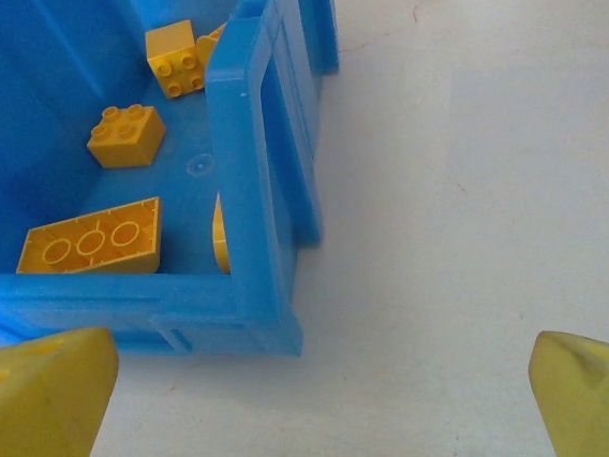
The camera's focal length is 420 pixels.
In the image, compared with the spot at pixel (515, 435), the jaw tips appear higher.
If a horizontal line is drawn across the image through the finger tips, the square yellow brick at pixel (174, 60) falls above it.
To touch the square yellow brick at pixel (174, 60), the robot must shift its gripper 4 inches to the left, 1 inch up and 8 inches forward.
